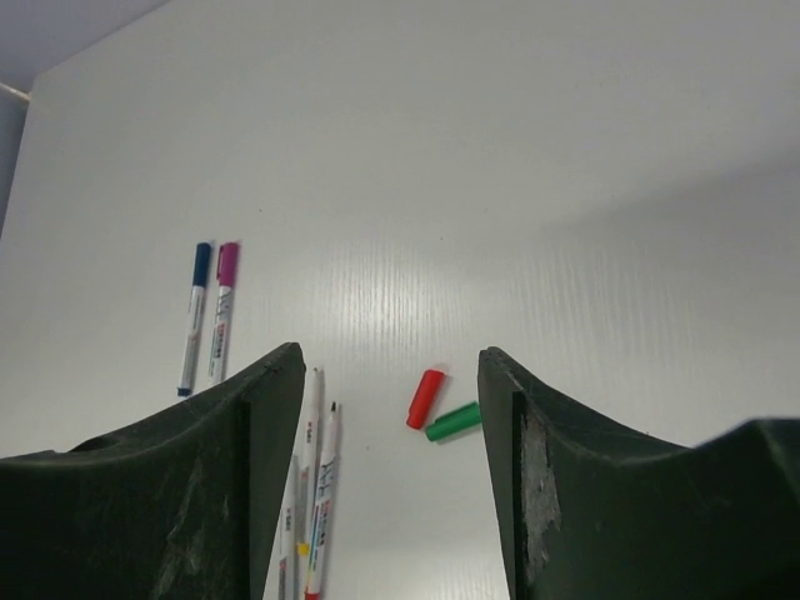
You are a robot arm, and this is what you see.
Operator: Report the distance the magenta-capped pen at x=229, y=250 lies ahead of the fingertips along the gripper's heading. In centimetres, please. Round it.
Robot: 23
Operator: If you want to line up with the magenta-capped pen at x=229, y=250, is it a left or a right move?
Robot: left
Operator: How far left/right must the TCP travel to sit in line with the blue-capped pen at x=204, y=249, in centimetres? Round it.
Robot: 19 to the left
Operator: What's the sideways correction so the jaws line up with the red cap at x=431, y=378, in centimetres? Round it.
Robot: 2 to the right
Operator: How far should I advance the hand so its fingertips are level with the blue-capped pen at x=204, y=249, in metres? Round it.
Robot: 0.24
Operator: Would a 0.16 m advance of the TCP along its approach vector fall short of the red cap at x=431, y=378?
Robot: nope
